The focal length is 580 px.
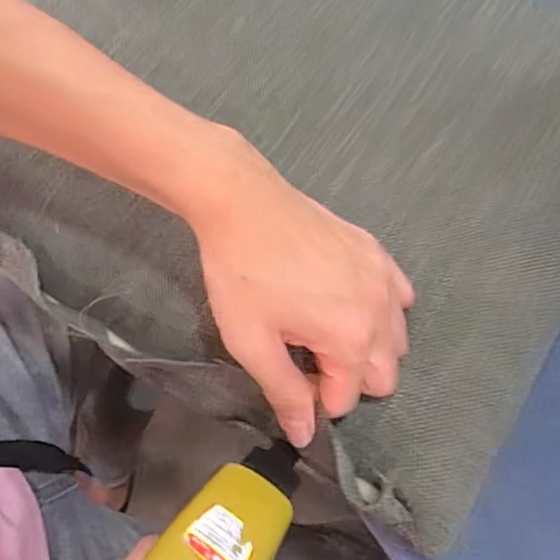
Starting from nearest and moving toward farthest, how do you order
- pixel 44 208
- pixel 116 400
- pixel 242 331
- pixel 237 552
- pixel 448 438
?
pixel 237 552 → pixel 242 331 → pixel 448 438 → pixel 44 208 → pixel 116 400

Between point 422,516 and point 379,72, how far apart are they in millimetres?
272

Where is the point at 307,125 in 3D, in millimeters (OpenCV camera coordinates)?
(17, -102, 379)

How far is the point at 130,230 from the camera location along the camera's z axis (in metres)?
0.351

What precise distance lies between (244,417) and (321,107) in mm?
203

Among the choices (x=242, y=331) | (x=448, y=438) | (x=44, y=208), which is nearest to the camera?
(x=242, y=331)

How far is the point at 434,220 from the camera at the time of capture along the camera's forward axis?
35.9 cm

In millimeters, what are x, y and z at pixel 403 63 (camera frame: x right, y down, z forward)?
(82, -147, 394)

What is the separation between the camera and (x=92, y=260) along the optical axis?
1.141 ft

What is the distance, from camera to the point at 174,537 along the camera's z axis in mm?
238

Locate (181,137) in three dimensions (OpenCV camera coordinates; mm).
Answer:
(-47, -68, 269)

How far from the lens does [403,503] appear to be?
12.66 inches

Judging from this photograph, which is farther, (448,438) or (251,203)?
(448,438)

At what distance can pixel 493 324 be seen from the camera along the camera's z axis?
342mm

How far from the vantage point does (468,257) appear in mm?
353

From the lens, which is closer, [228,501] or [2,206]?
[228,501]

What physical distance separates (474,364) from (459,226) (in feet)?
0.268

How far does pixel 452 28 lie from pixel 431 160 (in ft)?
0.364

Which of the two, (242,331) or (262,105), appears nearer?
(242,331)

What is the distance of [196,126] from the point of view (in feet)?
0.915

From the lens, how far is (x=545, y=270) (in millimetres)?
357

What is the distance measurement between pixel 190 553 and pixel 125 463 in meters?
0.483

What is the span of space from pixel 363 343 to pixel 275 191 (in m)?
0.083
